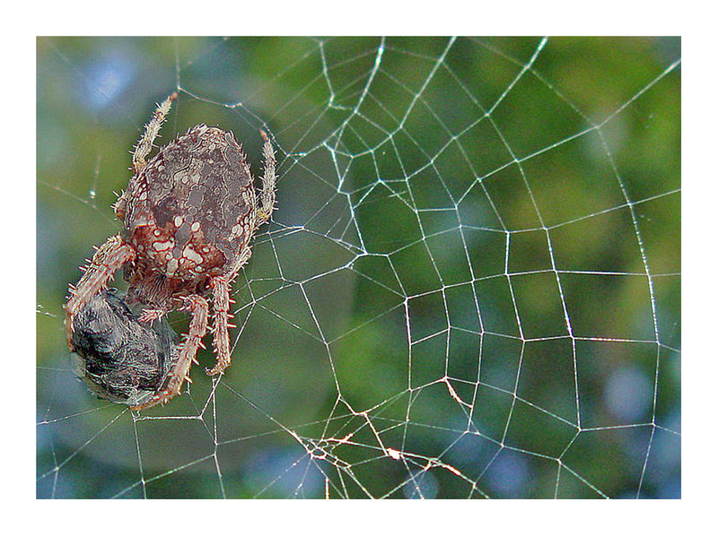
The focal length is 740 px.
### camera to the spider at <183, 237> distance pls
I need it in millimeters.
approximately 50 millimeters

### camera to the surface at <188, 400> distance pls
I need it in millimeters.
approximately 56 millimeters

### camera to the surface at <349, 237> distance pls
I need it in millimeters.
approximately 61 millimeters

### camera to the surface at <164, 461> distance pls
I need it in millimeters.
approximately 60 millimeters

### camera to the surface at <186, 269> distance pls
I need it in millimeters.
approximately 51 millimeters

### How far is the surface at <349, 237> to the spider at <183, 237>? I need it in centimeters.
approximately 1.5 centimeters

